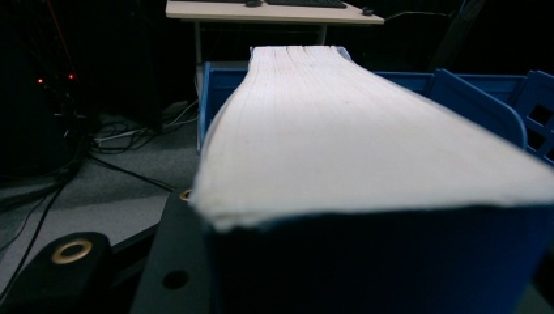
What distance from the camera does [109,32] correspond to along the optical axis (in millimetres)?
1301

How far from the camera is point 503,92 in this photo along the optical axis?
230mm

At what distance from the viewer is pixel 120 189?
4.395 feet

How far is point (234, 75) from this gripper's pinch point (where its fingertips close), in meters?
0.103

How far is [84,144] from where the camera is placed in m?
1.450

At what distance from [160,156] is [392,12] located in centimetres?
152.5

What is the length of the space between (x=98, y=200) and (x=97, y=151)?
400 mm

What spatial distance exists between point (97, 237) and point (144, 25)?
1.381 metres

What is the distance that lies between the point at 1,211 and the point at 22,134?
34.5 centimetres

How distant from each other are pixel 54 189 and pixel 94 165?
0.210 meters

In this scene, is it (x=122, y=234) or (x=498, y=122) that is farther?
(x=122, y=234)

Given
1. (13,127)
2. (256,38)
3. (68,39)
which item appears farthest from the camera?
(256,38)

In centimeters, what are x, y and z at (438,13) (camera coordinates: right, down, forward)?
(80.0, -71.2, 139.5)

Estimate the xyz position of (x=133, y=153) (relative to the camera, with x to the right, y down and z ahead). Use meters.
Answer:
(-0.786, -0.020, 1.552)

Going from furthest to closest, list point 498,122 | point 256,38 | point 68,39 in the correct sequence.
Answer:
1. point 256,38
2. point 68,39
3. point 498,122

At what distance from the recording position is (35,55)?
127.2cm

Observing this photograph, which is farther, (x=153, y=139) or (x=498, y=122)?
(x=153, y=139)

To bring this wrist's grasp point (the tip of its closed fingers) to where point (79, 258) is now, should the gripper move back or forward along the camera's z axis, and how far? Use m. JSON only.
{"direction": "back", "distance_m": 0.052}

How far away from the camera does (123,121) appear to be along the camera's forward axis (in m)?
1.792

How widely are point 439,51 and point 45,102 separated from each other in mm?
1630

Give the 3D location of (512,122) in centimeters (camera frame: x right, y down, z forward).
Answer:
(12.5, -1.9, 14.9)

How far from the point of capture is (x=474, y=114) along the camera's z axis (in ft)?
0.580

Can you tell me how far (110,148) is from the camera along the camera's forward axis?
1577mm

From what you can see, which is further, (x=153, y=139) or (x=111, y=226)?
(x=153, y=139)

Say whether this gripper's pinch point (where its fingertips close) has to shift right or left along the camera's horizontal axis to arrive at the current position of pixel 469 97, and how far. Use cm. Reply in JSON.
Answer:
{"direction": "right", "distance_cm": 11.3}

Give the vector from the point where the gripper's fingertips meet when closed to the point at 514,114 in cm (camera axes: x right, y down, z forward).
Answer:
(11.5, -2.4, 3.6)

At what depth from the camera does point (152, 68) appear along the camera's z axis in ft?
4.330
